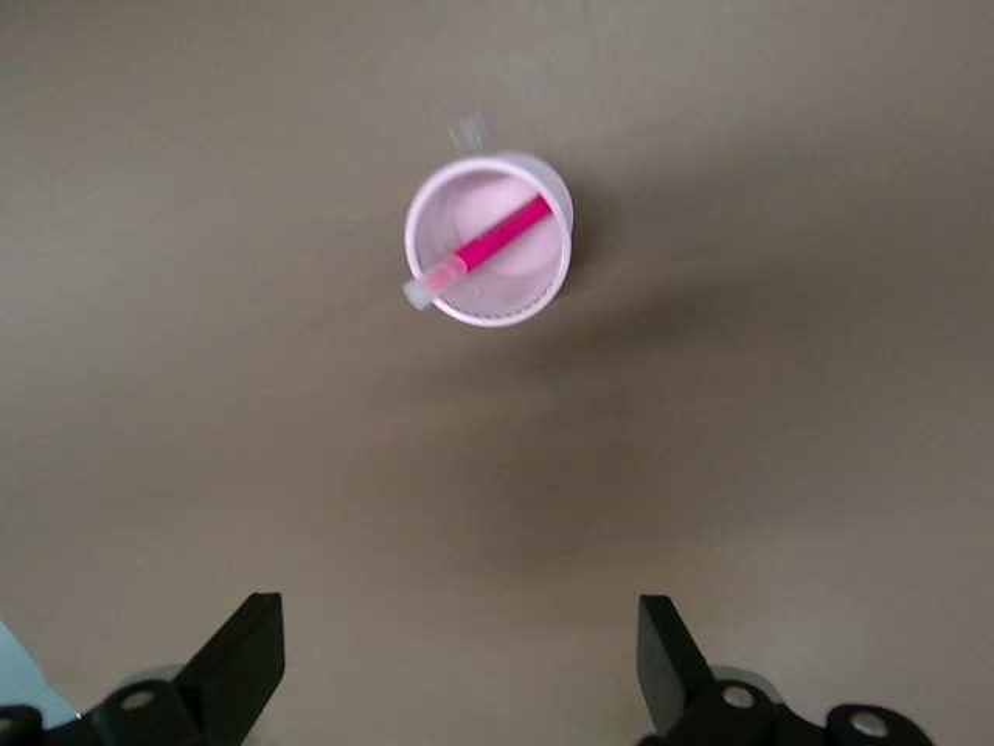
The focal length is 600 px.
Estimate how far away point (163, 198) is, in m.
0.430
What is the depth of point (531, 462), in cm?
47.9
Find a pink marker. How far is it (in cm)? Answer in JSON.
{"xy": [471, 255], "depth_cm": 33.9}
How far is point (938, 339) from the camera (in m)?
0.393
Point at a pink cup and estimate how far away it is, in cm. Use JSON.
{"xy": [474, 193], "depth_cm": 39.2}
